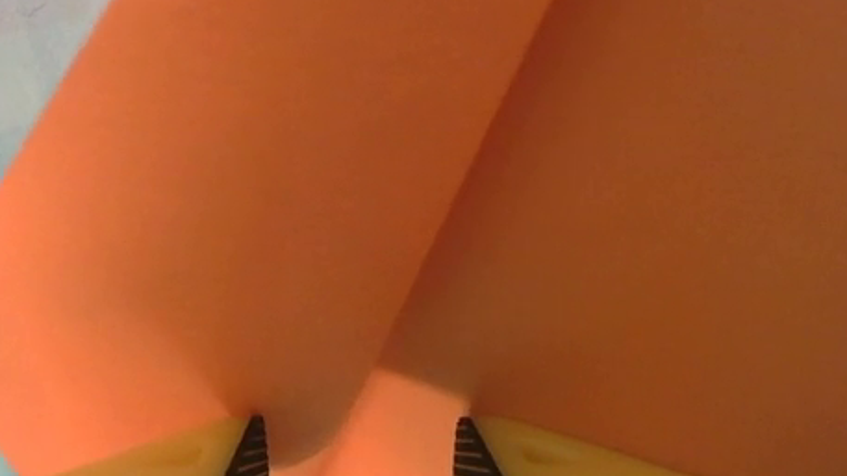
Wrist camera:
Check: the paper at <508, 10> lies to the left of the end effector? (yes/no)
No.

